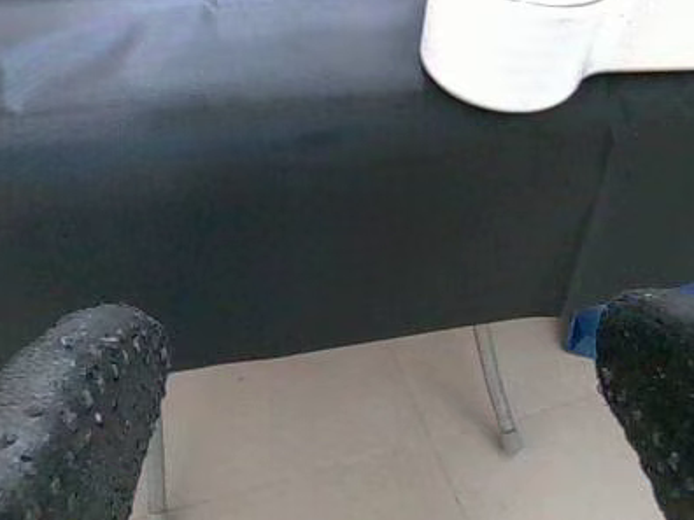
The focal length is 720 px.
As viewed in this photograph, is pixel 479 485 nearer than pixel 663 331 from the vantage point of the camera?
No

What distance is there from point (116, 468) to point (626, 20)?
256mm

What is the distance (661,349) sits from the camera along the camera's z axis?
87mm

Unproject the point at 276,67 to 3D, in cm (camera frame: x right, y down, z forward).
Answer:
(-2.6, -7.2, 26.7)

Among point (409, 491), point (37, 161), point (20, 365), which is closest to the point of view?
point (20, 365)

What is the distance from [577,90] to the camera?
0.904 ft

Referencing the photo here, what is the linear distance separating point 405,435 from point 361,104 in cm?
68.2

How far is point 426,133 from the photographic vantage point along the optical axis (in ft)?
0.86

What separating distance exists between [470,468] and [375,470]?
11.4cm

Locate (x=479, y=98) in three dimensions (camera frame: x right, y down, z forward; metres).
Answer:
(0.050, -0.060, 0.268)

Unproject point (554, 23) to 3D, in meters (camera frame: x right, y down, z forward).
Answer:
(0.069, -0.079, 0.239)

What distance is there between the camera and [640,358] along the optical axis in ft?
0.30

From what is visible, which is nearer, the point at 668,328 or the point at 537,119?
the point at 668,328

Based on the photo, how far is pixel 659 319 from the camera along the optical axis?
0.09m

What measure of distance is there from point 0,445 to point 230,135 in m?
0.20

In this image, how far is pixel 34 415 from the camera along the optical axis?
6.7 centimetres

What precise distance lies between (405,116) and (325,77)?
0.110 ft

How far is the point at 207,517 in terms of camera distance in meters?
0.80

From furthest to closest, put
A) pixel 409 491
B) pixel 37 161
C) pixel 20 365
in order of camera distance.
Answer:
pixel 409 491
pixel 37 161
pixel 20 365

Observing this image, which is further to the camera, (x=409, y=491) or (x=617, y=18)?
(x=409, y=491)

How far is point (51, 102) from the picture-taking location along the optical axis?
253 millimetres

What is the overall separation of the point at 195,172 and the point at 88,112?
4.3cm

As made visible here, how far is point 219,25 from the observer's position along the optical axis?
0.924ft
